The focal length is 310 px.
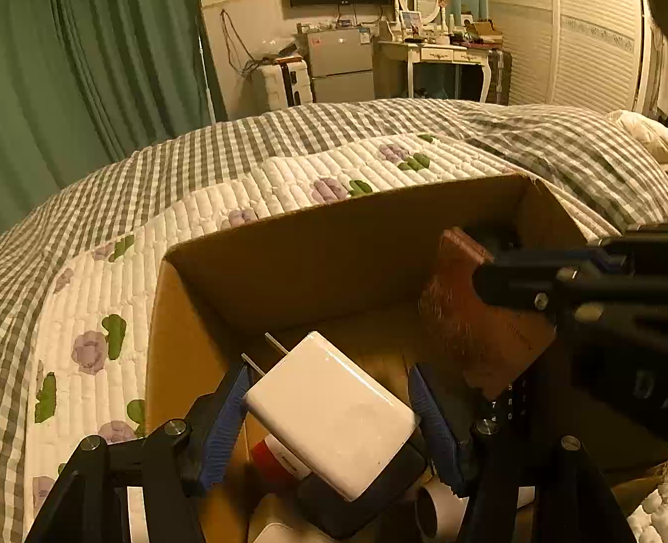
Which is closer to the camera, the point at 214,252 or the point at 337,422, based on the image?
the point at 337,422

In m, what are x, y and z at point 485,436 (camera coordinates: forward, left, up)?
(0.068, -0.042, -0.044)

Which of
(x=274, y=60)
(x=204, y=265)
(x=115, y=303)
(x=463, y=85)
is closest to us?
(x=204, y=265)

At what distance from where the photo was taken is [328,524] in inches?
4.54

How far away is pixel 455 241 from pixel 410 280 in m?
0.08

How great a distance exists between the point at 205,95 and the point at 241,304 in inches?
84.34

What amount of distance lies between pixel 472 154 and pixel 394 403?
0.34m

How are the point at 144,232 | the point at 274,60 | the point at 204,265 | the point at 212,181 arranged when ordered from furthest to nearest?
the point at 274,60 → the point at 212,181 → the point at 144,232 → the point at 204,265

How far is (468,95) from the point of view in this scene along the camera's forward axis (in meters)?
2.06

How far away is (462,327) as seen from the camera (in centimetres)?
14.9

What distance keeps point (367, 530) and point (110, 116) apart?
7.979ft

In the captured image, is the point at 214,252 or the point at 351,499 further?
the point at 214,252

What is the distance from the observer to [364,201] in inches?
5.86

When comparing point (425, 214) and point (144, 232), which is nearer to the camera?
point (425, 214)

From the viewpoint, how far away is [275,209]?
1.013 feet

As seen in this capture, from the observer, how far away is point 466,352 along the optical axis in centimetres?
15.3

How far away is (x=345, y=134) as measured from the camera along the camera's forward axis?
1.334 feet

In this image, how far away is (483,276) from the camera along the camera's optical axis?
11.2 cm

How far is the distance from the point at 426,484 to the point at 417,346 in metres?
0.10

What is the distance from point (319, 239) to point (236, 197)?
8.08 inches

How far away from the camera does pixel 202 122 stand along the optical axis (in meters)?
1.86

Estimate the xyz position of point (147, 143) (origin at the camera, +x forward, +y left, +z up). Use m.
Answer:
(1.780, 1.330, 0.946)

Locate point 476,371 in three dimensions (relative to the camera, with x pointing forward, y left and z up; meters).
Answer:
(0.151, -0.080, -0.054)
